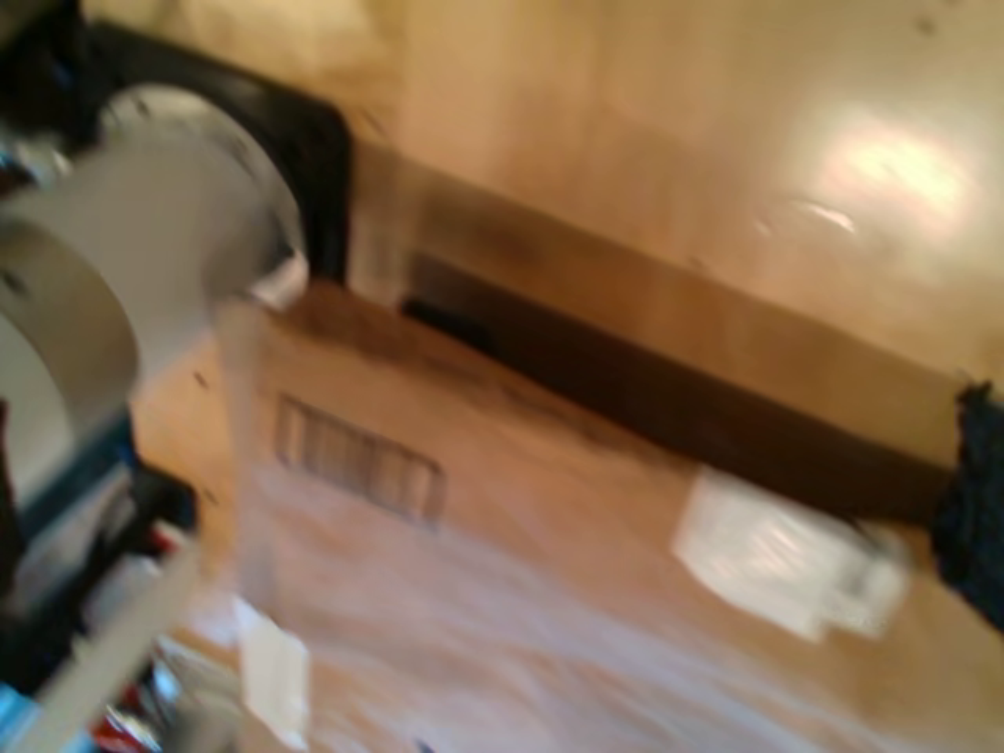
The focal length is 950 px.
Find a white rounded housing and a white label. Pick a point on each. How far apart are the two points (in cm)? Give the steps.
White rounded housing: pixel (126, 267), depth ≈ 38.5 cm
White label: pixel (777, 556), depth ≈ 36.8 cm
Gap across the image ≈ 27.9 cm
Depth gap = 38.5 - 36.8 = 1.7 cm
Total distance = sqrt(gap across the image^2 + depth gap^2) = sqrt(27.9^2 + 1.7^2) = 28.0 cm
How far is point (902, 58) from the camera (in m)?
0.335
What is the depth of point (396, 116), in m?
0.429
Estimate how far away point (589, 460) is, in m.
0.372
